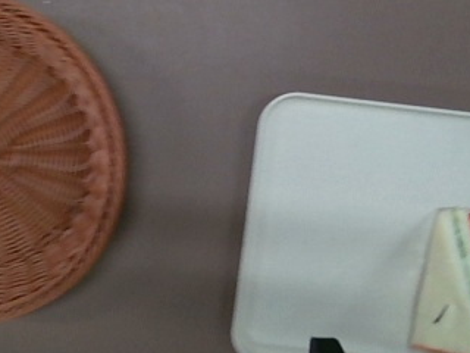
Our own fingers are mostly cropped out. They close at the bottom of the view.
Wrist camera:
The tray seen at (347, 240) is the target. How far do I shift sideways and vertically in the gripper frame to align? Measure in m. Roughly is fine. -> 0.17 to the right / 0.09 down
